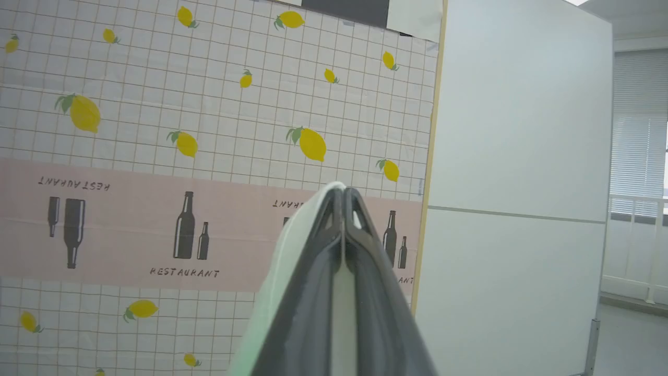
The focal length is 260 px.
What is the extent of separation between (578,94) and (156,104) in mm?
1845

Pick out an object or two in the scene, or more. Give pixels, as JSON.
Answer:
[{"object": "thin white garment", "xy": [269, 292]}]

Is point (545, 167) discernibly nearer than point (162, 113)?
No

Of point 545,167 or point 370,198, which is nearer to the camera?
point 370,198

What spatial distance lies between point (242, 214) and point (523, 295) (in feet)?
4.372

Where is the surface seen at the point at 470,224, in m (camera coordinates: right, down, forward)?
(0.610, 0.208, 1.111)

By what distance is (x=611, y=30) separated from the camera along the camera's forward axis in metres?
1.297

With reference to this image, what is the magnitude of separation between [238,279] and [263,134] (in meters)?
0.417

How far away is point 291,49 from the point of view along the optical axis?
76.0cm

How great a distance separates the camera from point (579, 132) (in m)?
1.263

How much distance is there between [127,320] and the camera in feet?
2.143

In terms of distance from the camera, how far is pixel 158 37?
0.672m

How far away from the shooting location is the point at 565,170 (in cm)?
125.1

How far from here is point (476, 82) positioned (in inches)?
43.81

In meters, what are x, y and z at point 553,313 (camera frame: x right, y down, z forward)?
(1.113, 0.689, 1.218)

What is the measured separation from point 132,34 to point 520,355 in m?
1.970

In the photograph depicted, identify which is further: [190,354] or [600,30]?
[600,30]

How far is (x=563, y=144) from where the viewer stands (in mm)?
1242
